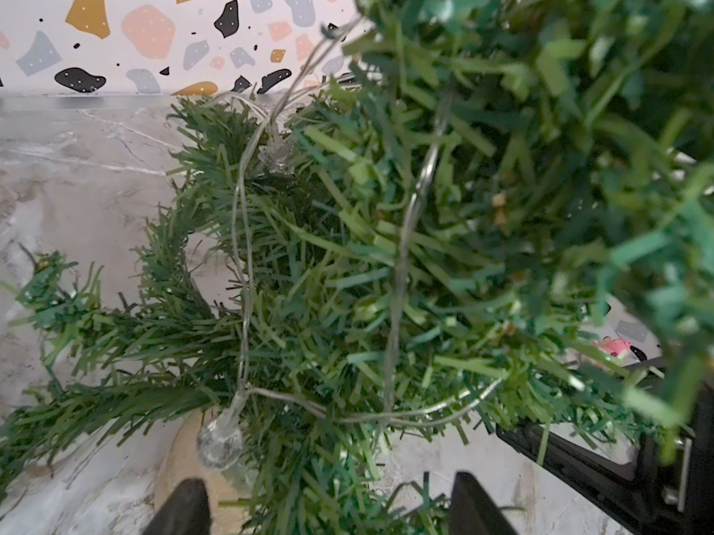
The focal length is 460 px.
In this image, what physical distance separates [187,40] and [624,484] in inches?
21.29

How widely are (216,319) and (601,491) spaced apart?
6.79 inches

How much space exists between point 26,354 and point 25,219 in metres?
0.11

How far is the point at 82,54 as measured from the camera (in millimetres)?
447

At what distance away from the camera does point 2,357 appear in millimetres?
302

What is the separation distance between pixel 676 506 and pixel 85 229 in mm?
417

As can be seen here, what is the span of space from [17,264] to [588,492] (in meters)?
0.39

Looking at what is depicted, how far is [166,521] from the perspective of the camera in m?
0.08

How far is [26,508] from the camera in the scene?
0.27m

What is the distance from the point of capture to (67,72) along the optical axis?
1.480ft

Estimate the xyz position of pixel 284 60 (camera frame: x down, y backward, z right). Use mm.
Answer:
(-267, -611, -101)

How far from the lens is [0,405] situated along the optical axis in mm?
289

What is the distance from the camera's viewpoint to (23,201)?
1.200ft

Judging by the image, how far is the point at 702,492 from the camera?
172mm

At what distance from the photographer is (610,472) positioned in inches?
7.94

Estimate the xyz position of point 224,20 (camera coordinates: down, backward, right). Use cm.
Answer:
(-27.0, -51.2, -15.5)

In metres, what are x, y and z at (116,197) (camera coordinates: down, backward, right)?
(-0.060, -0.410, -0.223)
